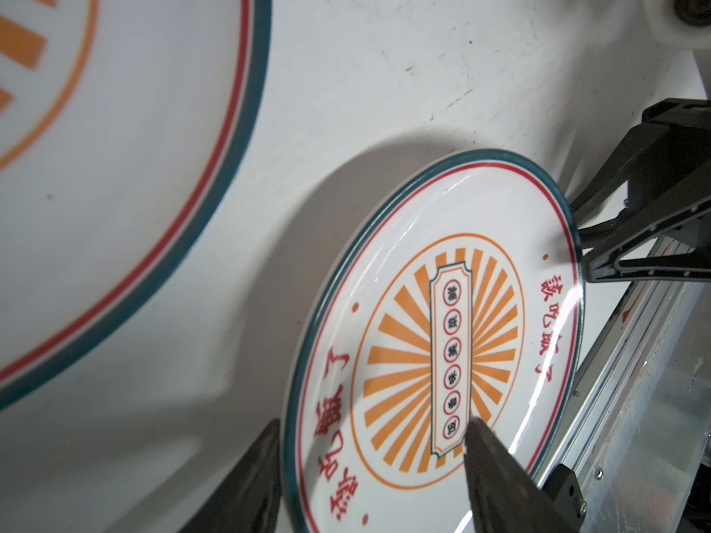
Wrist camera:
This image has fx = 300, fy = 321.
please estimate depth for the spot at (x=501, y=426)
Answer in a sentence.
That's 0.168 m.

the spot at (x=398, y=150) vs the spot at (x=554, y=433), which is further away
Answer in a sentence.
The spot at (x=554, y=433) is deeper.

Kindly provide the distance between the spot at (x=398, y=150) and the spot at (x=579, y=243). Tell me briefly.
About 0.129 m.

the spot at (x=466, y=169) further from lens than the spot at (x=579, y=243)
(yes/no)
no

